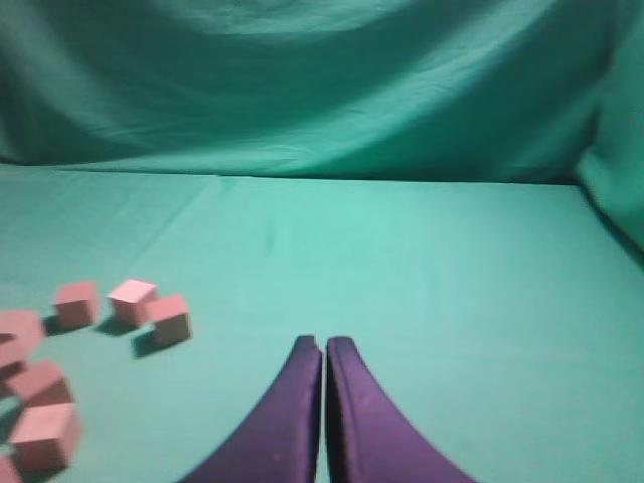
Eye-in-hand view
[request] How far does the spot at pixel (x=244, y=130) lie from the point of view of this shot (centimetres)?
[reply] 75.2 centimetres
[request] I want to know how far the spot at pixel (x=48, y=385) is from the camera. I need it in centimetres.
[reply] 35.7 centimetres
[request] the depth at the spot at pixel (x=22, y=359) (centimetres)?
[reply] 38.8 centimetres
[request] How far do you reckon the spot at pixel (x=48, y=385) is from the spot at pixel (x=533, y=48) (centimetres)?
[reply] 64.7 centimetres
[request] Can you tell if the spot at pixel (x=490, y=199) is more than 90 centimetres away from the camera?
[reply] no
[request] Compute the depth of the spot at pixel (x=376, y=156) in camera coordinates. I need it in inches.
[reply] 29.0 inches
